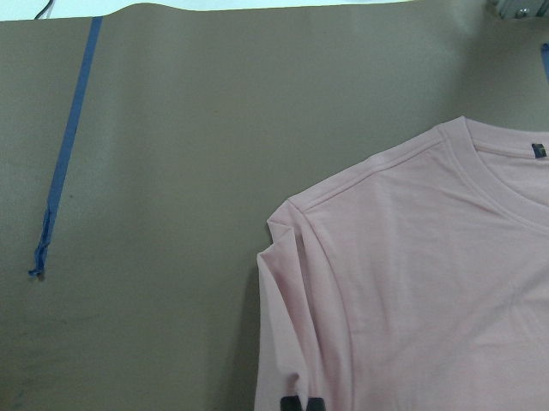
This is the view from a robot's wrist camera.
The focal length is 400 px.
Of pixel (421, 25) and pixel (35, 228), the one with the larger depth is pixel (421, 25).
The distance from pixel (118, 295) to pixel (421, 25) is 0.336 m.
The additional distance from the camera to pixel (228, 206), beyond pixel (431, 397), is 0.055 m.
